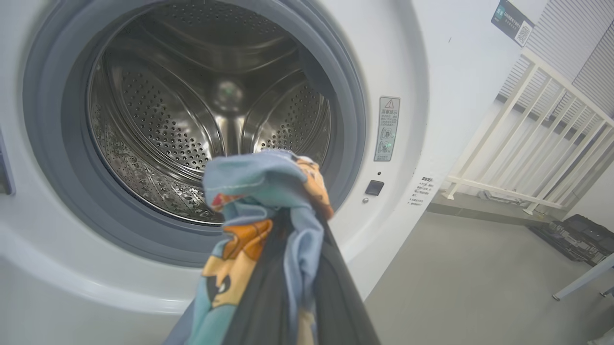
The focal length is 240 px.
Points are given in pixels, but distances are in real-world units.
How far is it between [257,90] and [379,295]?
69.9 centimetres

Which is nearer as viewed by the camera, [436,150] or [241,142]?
[436,150]

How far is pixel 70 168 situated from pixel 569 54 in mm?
1927

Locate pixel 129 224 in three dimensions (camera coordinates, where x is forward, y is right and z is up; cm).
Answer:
(26.8, -20.2, -6.7)

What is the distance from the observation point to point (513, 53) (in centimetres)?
24.7

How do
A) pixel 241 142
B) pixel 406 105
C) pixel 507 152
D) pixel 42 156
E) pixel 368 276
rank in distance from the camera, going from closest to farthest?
pixel 42 156, pixel 406 105, pixel 368 276, pixel 241 142, pixel 507 152

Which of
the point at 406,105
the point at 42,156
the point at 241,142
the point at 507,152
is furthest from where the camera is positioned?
the point at 507,152

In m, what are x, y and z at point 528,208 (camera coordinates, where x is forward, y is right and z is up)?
(1.683, 1.619, -0.309)

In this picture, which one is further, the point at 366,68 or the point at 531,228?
the point at 531,228

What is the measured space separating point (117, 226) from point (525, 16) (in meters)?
0.481

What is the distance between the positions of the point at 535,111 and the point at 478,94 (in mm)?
1451

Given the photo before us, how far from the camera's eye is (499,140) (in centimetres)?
129.2

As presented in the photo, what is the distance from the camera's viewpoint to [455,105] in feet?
0.862

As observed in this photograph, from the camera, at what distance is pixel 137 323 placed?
0.318 meters

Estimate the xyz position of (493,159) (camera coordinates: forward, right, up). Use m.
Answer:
(1.360, 1.085, 0.041)

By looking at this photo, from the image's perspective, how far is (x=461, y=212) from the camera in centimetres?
136.9

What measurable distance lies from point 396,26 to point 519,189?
1.936 m

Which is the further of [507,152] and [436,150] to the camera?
[507,152]

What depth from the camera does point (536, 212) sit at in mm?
1719

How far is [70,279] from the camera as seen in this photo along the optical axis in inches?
10.18

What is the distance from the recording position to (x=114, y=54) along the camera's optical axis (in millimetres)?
383

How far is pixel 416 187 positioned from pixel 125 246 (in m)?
0.358

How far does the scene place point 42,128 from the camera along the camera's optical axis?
18.1cm
